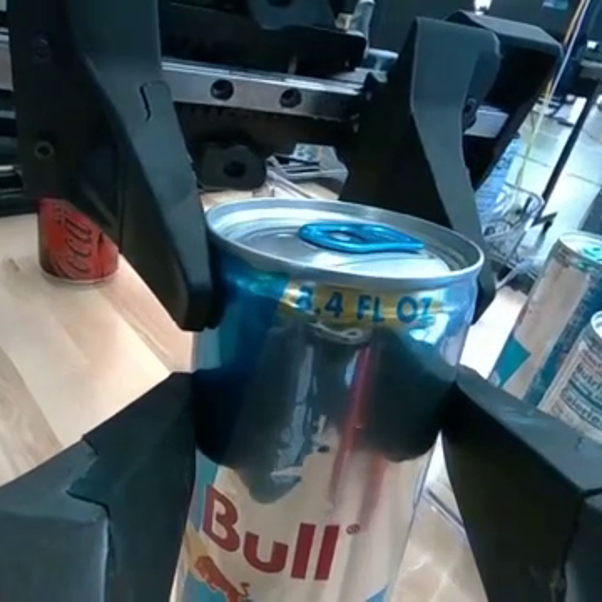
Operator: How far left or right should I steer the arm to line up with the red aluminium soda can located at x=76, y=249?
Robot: Left 15.3 centimetres
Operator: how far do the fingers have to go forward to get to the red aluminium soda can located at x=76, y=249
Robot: 32.4 centimetres
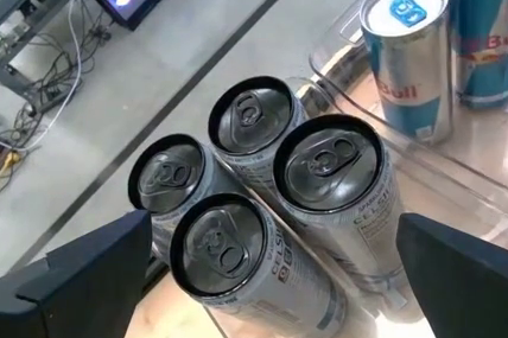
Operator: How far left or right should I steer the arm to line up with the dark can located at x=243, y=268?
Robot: Left 0.9 centimetres
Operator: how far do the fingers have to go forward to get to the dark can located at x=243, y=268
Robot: 5.5 centimetres
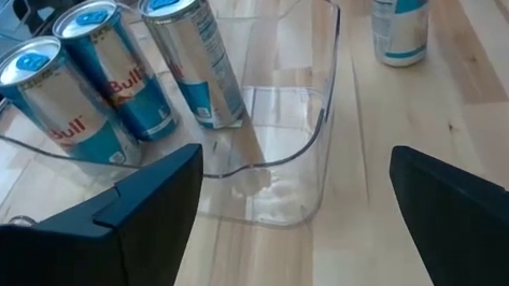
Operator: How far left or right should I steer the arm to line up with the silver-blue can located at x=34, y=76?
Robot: Left 16.8 centimetres
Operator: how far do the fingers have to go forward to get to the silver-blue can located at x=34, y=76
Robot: 12.9 centimetres
